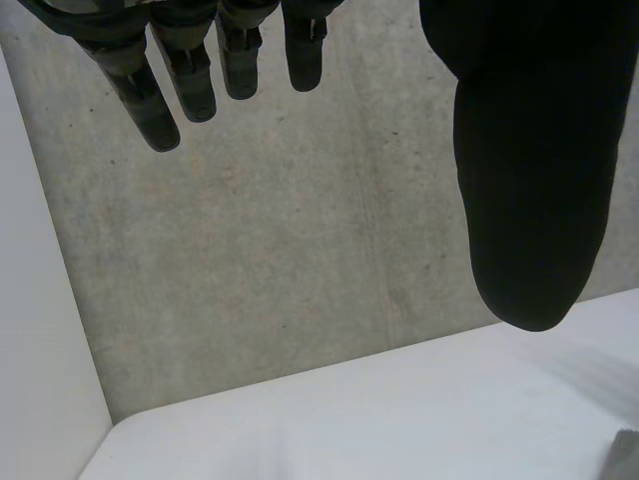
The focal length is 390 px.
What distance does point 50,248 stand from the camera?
669 millimetres

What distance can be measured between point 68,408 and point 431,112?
817 mm

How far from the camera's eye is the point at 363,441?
545mm

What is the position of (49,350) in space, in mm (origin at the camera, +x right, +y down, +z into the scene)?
(-423, 167, 606)

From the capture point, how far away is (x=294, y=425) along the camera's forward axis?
617 millimetres

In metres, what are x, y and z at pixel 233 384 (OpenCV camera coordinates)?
(-0.173, 0.279, 0.774)

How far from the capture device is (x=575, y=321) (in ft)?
2.506

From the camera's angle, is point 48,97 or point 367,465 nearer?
point 367,465

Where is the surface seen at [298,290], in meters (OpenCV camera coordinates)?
(-0.044, 0.092, 0.769)

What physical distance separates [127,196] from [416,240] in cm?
55.5

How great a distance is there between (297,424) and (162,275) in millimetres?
362

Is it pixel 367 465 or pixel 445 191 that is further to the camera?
pixel 445 191

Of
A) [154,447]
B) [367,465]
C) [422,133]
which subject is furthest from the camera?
[422,133]

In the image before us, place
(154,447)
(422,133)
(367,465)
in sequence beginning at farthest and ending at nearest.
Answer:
(422,133), (154,447), (367,465)

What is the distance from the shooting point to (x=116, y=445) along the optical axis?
0.657m

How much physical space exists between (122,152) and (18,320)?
0.316 m

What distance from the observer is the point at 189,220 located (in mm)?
725

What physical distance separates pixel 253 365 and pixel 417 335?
34.2cm

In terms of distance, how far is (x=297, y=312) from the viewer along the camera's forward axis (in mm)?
774

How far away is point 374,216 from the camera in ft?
2.528

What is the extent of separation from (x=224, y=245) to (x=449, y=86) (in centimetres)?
53.1

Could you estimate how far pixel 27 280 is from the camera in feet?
1.948
